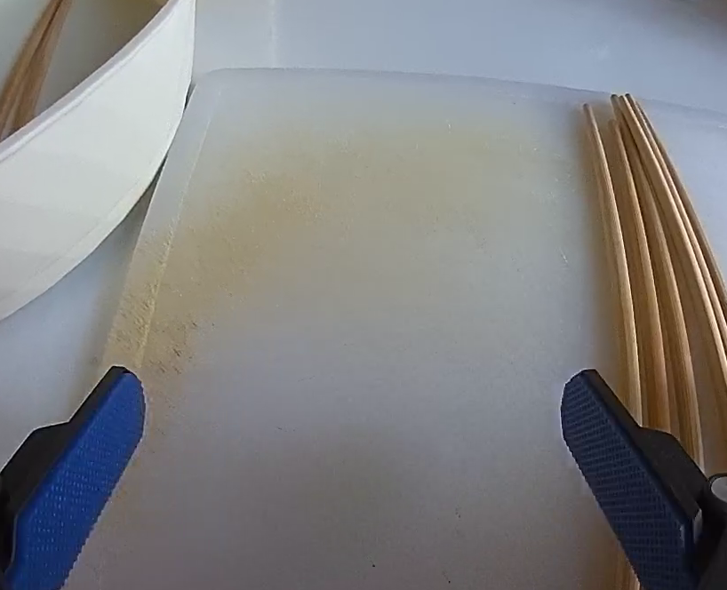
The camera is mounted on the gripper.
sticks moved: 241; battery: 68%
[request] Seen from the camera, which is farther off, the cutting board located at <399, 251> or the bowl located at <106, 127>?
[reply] cutting board
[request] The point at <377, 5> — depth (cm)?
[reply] 29.9
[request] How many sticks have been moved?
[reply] 241 sticks
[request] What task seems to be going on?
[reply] The gripper seems to be moving wooden sticks between the board and the white container.
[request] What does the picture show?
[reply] A gripper with two blue-padded fingers is over a stained white cutting board, with thin wooden sticks on the right and part of a white container on the left.
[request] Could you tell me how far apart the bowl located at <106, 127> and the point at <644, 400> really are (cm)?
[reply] 19.0
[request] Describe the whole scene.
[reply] A worn, whitish cutting board with yellowish-brown stains lies on a pale surface. Several thin wooden sticks, like chopsticks, rest along its right side, and a white container at the upper left holds more sticks. Two blue and black gripper fingers reach in from the lower corners.
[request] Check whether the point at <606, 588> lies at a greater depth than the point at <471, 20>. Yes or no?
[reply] no
